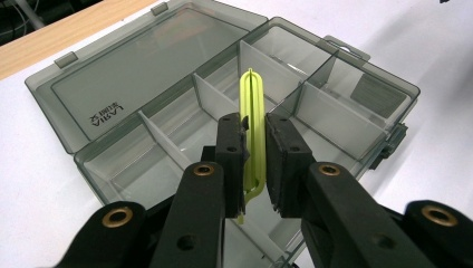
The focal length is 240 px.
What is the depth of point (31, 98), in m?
0.230
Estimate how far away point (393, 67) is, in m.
0.236
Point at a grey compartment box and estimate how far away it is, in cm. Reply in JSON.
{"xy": [135, 95], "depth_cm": 22.8}
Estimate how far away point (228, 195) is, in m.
0.080
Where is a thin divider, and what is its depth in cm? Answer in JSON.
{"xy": [158, 135], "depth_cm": 16.2}
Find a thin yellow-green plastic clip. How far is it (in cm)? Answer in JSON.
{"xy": [251, 97], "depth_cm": 9.9}
